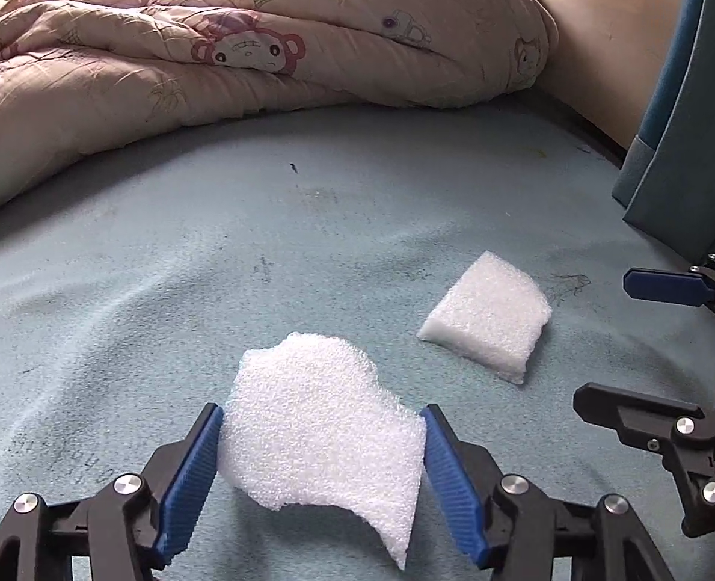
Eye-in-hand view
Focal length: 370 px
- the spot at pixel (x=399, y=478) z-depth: 10 centimeters
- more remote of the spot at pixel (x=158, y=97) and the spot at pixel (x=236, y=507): the spot at pixel (x=158, y=97)
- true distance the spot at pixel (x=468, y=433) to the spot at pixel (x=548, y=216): 21 centimeters
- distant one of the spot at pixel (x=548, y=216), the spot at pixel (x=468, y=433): the spot at pixel (x=548, y=216)
